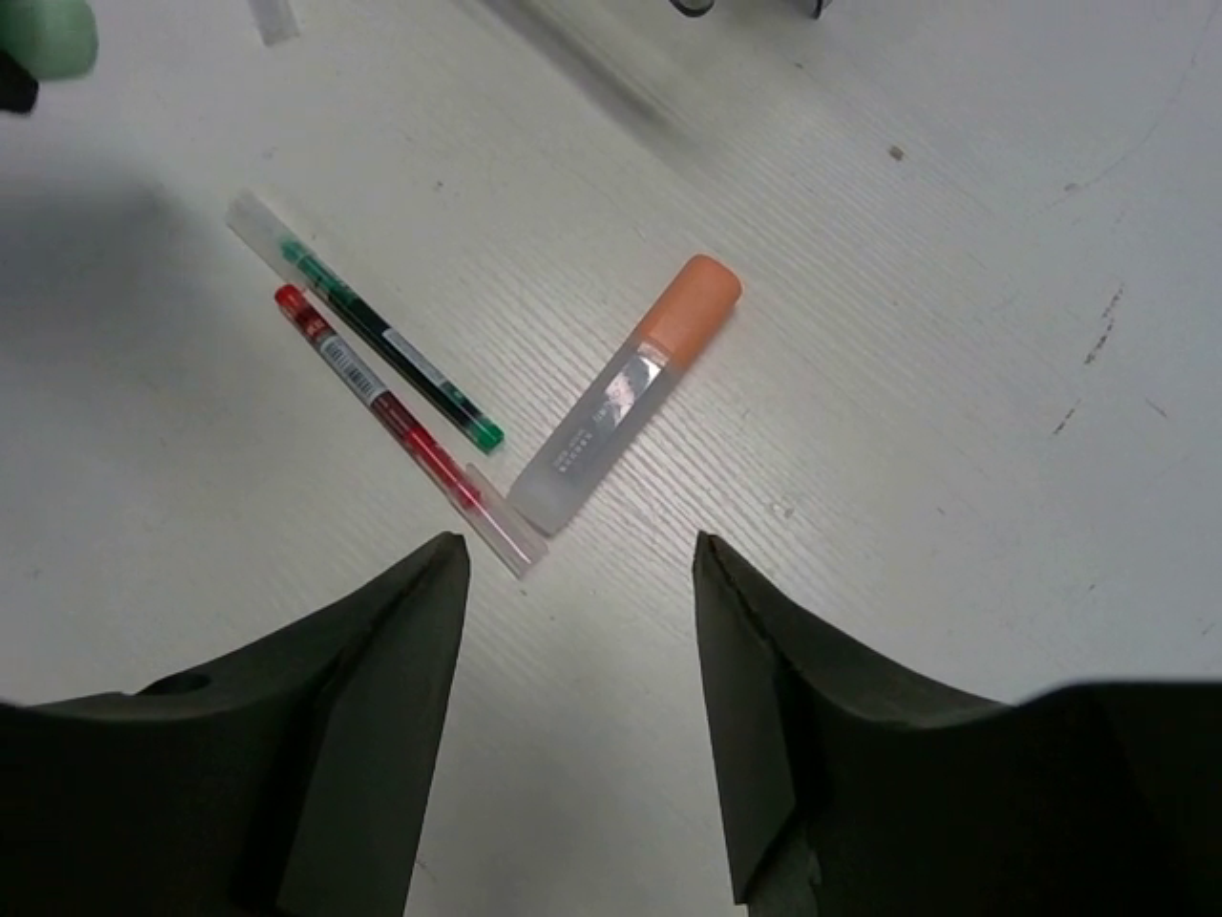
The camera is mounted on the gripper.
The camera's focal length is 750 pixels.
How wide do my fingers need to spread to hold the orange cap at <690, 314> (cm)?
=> about 2.4 centimetres
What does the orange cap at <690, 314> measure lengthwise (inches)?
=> about 1.5 inches
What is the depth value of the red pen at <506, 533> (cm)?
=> about 27.3 centimetres
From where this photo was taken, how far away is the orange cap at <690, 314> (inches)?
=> about 10.8 inches
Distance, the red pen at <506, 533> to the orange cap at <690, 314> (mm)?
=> about 104 millimetres
